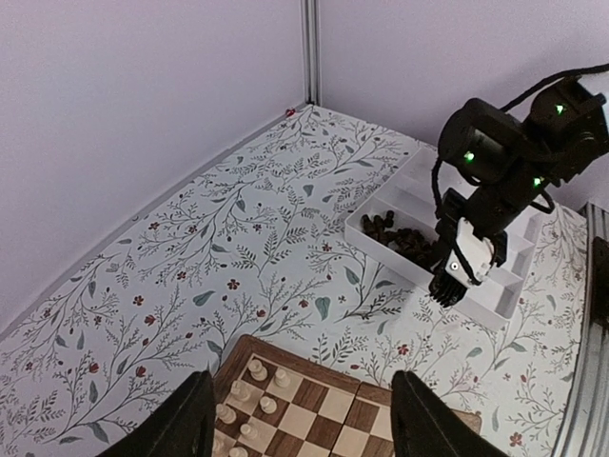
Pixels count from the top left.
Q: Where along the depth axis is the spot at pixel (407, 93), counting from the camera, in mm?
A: 669 millimeters
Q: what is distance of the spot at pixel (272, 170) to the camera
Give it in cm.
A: 59.9 centimeters
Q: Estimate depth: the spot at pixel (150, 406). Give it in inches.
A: 12.2 inches
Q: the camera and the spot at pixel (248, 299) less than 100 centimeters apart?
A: yes
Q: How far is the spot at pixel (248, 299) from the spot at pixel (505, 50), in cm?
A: 62.7 centimeters
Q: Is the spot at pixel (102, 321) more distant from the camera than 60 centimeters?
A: no
